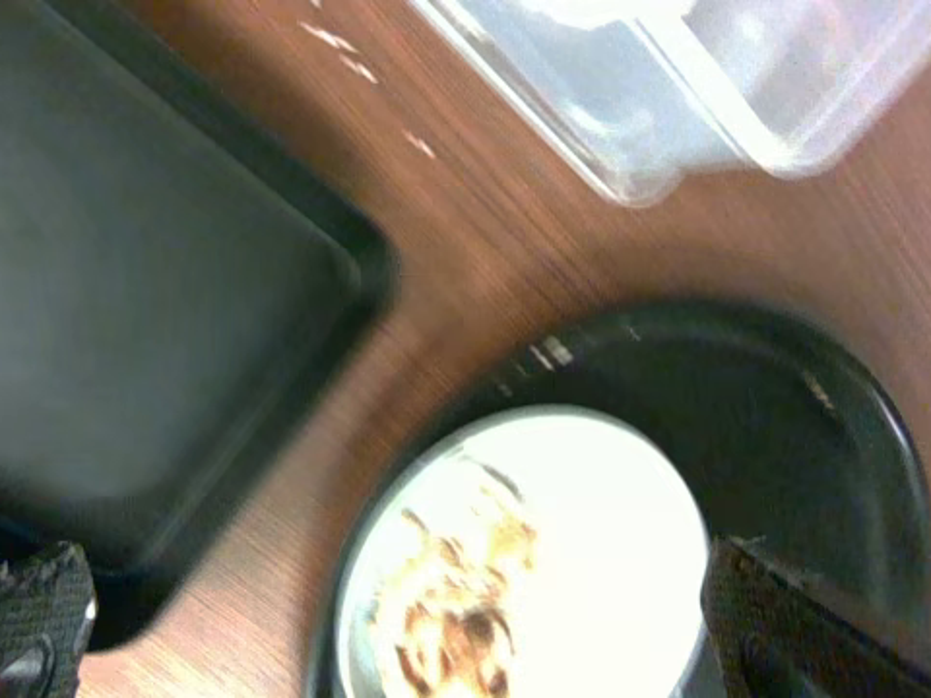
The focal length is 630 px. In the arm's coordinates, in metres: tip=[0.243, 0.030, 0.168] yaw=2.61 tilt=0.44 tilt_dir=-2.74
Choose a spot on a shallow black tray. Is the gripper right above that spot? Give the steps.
Shallow black tray: pixel (761, 408)
Going straight down, the gripper lands at: (286, 389)
Gap right in the picture ≈ 0.248 m
Gap up in the picture ≈ -0.020 m
Picture right, in the arm's axes = (cos(yaw), sin(yaw)) = (cos(2.61), sin(2.61)) = (-0.862, 0.507)
Picture up, in the arm's axes = (-sin(yaw), cos(yaw)) = (-0.507, -0.862)
Move = gap right · picture right + gap up · picture up = 0.248 · (-0.862, 0.507) + (-0.020) · (-0.507, -0.862) = (-0.204, 0.143) m
Target = tip + move = (0.243, 0.030) + (-0.204, 0.143) = (0.039, 0.173) m
Distance to move = √((-0.204)² + 0.143²) = 0.249 m
Lined up (within 0.02 m)? 0.249 ≥ 0.02, so no
